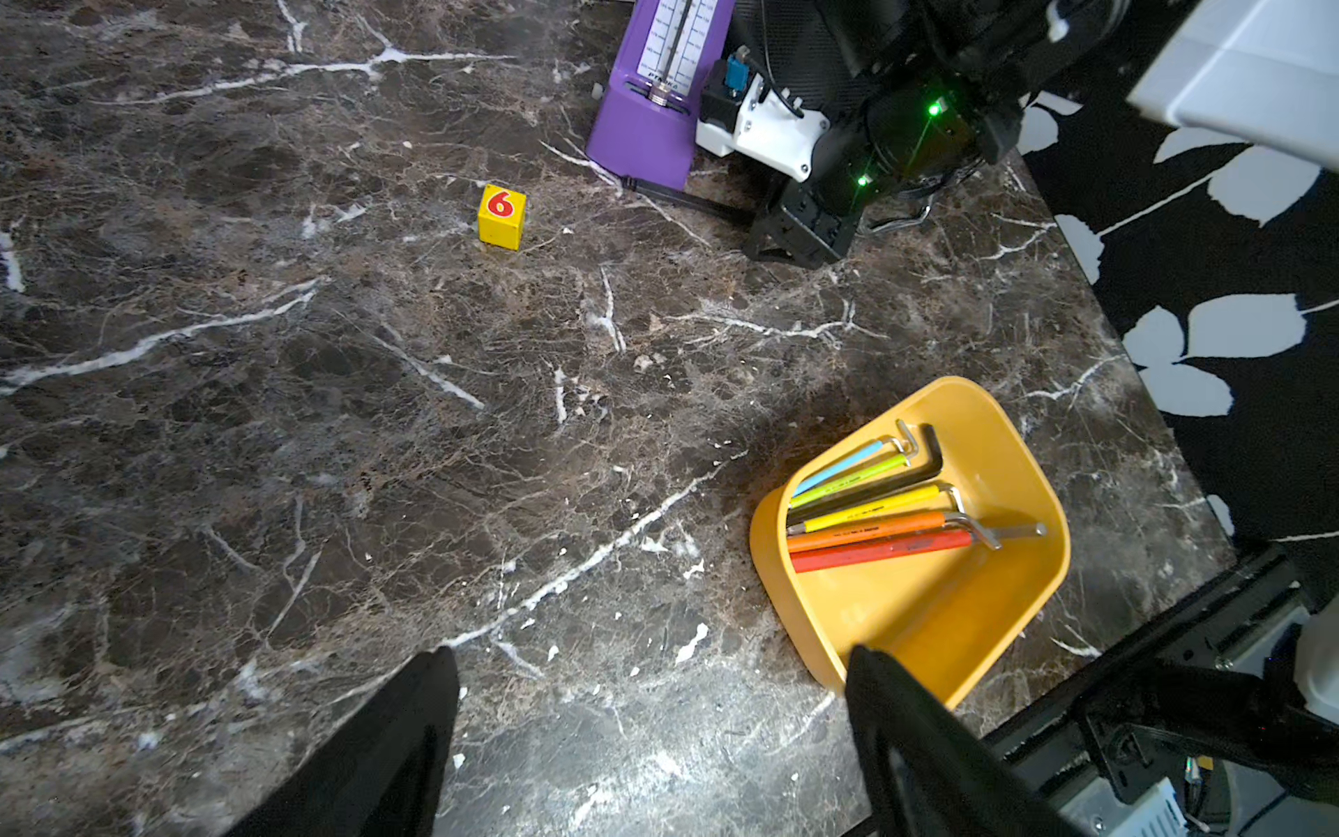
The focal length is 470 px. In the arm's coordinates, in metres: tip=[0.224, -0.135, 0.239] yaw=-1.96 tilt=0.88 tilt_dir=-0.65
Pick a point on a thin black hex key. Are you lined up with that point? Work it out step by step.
Thin black hex key: pixel (681, 197)
Spot straight below the gripper: (552, 625)
Error right in the image ≈ 0.087 m
Error up in the image ≈ 0.335 m
Image right, in the arm's axes = (cos(yaw), sin(yaw)) = (cos(-1.96), sin(-1.96)) = (-0.379, -0.925)
Image up, in the arm's axes = (-sin(yaw), cos(yaw)) = (0.925, -0.379)
Move = error right × image right + error up × image up = 0.087 × (-0.379, -0.925) + 0.335 × (0.925, -0.379) = (0.277, -0.207) m
Goal = tip + move = (0.224, -0.135) + (0.277, -0.207) = (0.501, -0.342) m
Length of the move = √(0.277² + (-0.207)²) = 0.346 m
Lined up (within 0.02 m)? 0.346 ≥ 0.02, so no
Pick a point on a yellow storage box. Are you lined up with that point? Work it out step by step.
Yellow storage box: pixel (929, 615)
Spot straight below the gripper: (552, 625)
Error right in the image ≈ 0.290 m
Error up in the image ≈ 0.003 m
Image right, in the arm's axes = (cos(yaw), sin(yaw)) = (cos(-1.96), sin(-1.96)) = (-0.379, -0.925)
Image up, in the arm's axes = (-sin(yaw), cos(yaw)) = (0.925, -0.379)
Move = error right × image right + error up × image up = 0.290 × (-0.379, -0.925) + 0.003 × (0.925, -0.379) = (-0.107, -0.269) m
Goal = tip + move = (0.224, -0.135) + (-0.107, -0.269) = (0.117, -0.404) m
Length of the move = √((-0.107)² + (-0.269)²) = 0.289 m
Lined up (within 0.02 m)? 0.289 ≥ 0.02, so no
